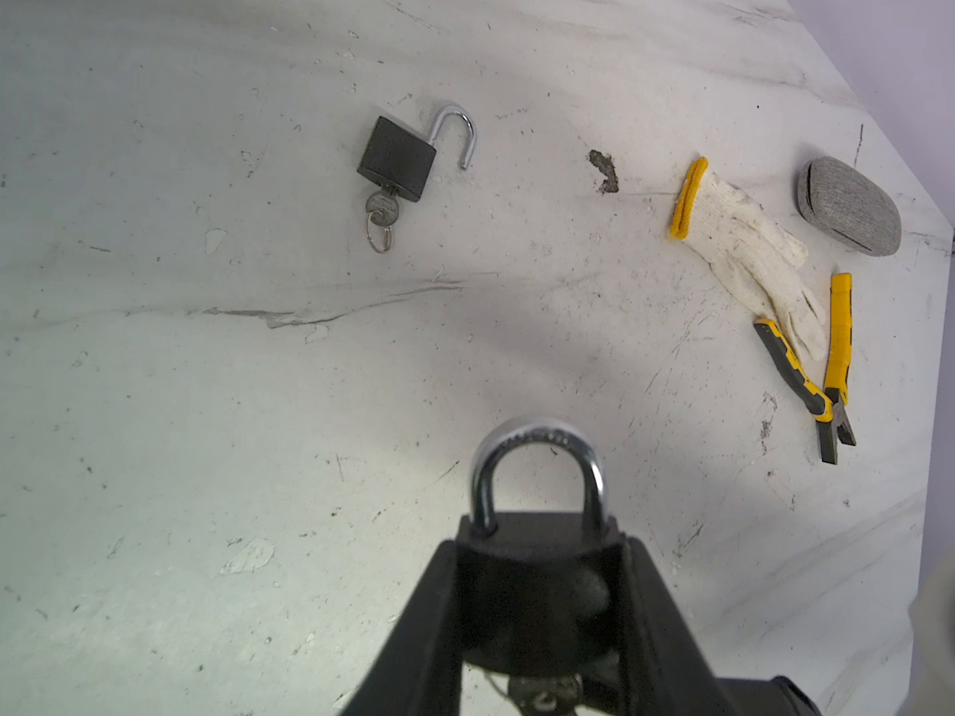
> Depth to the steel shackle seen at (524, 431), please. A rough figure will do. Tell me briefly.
Estimated at 8 centimeters.
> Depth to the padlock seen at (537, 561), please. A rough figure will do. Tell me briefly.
Estimated at 8 centimeters.
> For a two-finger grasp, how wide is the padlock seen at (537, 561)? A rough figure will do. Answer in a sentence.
It measures about 3 centimeters.
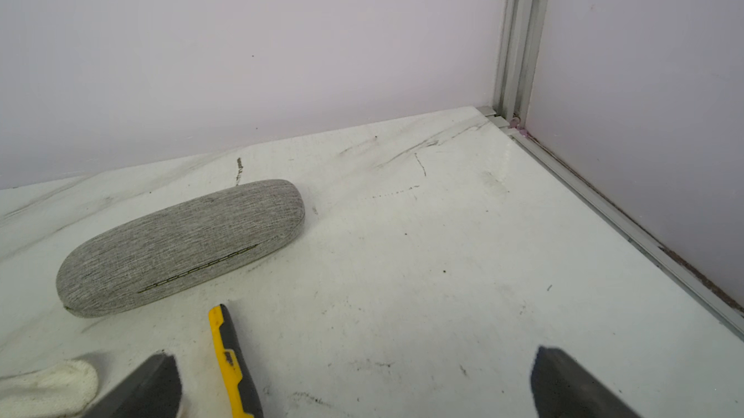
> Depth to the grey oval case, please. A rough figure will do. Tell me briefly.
Estimated at 24 centimeters.
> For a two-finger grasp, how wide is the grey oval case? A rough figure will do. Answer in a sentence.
It measures about 6 centimeters.
